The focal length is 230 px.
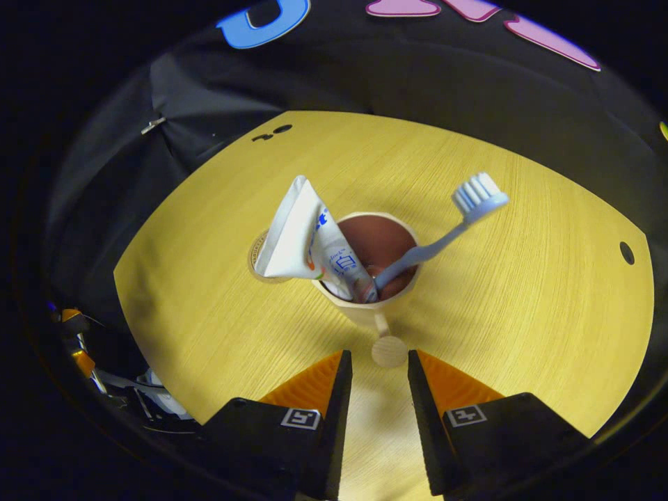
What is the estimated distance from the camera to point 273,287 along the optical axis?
10.12 inches

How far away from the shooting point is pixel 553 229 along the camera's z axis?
0.637 feet

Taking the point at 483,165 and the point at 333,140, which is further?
the point at 333,140

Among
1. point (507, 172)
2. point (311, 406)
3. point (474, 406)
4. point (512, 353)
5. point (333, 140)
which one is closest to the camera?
point (474, 406)

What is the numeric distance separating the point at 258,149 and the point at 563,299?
0.656 m

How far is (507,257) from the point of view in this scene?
197 mm

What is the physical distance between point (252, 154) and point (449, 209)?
46.0 cm

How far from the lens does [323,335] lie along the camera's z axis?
20.7 centimetres

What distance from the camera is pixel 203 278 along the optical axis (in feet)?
0.993

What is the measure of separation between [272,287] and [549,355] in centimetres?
32.6

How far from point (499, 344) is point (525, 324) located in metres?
0.038

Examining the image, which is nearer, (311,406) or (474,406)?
(474,406)

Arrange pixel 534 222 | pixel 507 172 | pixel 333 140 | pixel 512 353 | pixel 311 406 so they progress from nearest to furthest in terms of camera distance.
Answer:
pixel 311 406
pixel 512 353
pixel 534 222
pixel 507 172
pixel 333 140

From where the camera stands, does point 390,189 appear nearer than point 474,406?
No

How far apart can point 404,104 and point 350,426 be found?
23.52 inches

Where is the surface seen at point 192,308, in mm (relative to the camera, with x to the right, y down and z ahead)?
(-218, 93, 279)

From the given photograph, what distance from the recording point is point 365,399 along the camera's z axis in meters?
0.163

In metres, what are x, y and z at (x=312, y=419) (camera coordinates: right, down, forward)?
(-0.012, 0.071, 0.061)

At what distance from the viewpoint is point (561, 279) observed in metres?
0.159

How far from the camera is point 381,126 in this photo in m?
0.412

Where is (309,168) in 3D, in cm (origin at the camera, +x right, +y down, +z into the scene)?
(-4.8, -16.1, 36.9)

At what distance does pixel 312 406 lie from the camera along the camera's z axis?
7.7 cm

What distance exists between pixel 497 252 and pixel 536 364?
0.153m
